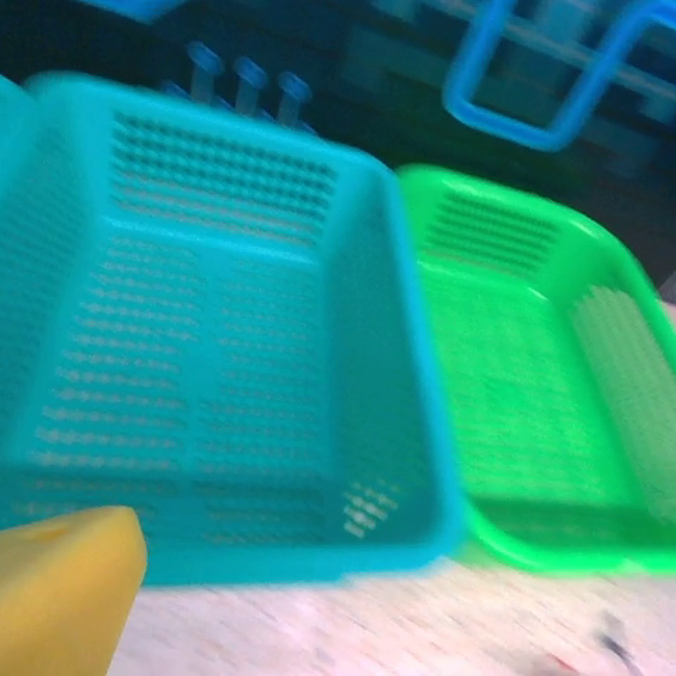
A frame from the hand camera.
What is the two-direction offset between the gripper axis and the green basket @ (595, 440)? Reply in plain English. Shift 6.5 in to the right and 9.3 in down.
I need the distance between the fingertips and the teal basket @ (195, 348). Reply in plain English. 13.6 in in a straight line.
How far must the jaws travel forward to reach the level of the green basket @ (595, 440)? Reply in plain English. Looks like 13.2 in.
